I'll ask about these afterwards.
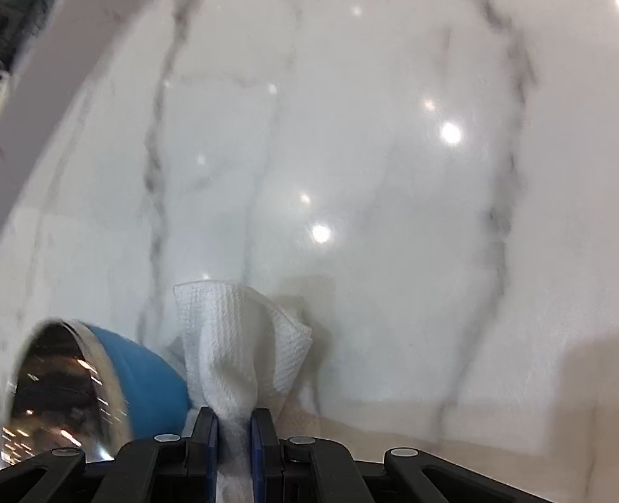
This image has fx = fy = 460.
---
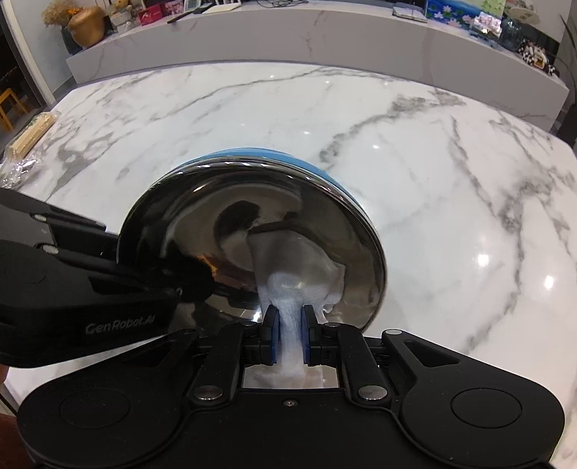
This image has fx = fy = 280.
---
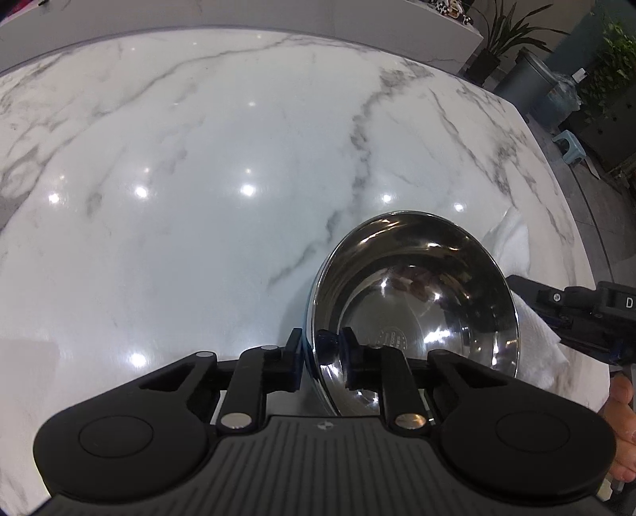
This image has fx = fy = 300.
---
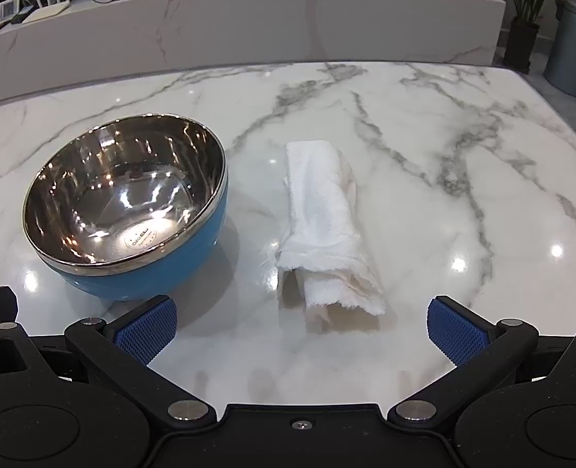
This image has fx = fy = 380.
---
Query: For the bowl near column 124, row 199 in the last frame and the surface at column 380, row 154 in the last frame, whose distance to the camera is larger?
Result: The surface at column 380, row 154 in the last frame.
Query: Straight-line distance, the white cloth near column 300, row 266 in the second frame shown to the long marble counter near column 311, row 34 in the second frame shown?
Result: 136.7 cm.
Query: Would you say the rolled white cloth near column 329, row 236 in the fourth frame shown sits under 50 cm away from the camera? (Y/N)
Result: Y.
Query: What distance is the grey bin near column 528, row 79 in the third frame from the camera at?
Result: 110.5 cm.
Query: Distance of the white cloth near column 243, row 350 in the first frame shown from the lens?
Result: 13.8 cm.
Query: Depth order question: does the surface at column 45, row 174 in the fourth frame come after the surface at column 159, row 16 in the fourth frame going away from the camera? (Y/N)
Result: N.
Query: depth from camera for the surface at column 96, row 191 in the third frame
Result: 17.6 cm.
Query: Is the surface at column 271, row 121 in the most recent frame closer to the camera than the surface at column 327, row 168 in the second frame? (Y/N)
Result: N.
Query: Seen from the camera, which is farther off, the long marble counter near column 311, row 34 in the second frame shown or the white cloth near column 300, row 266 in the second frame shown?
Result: The long marble counter.
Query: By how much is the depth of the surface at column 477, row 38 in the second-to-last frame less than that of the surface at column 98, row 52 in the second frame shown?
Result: 34.6 cm.
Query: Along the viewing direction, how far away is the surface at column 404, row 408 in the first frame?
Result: 16.5 cm.
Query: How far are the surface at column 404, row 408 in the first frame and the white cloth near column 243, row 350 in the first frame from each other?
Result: 6.8 cm.
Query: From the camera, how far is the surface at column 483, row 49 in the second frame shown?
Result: 80.3 cm.
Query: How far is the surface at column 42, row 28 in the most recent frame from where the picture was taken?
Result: 112.2 cm.
